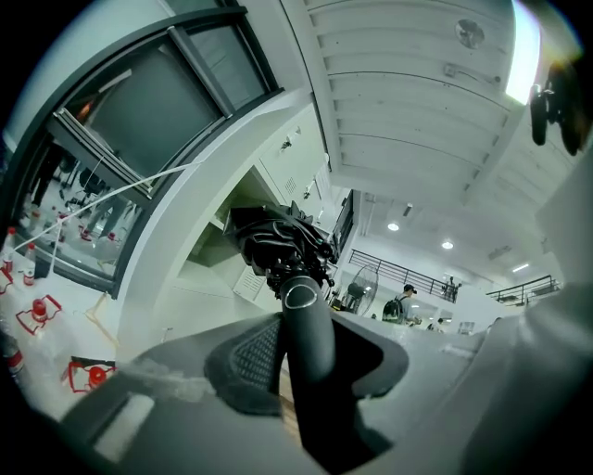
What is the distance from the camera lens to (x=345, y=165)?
1814 millimetres

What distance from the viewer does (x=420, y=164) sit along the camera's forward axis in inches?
45.80

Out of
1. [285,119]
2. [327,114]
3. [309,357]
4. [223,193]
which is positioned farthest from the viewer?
[327,114]

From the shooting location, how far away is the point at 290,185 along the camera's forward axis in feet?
2.030

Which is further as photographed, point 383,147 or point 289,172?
point 383,147

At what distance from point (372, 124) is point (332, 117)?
44.6 cm

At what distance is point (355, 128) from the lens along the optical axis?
1298 millimetres

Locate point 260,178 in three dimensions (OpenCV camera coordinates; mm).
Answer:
(-140, -222, 480)

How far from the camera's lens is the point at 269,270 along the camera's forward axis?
11.5 cm

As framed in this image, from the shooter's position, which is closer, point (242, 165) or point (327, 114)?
point (242, 165)

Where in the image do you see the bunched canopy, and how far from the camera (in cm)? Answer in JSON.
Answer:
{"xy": [278, 241], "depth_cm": 11.4}

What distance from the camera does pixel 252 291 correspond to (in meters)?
0.528

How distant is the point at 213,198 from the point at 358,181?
179.9 cm

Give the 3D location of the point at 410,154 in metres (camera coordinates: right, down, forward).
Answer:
(1.229, -0.929, 1.152)

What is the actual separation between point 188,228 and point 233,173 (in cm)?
20.5

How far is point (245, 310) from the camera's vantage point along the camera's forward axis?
0.601 metres

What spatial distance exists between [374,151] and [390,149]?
19.0 cm

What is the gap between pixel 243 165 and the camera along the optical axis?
0.392 metres
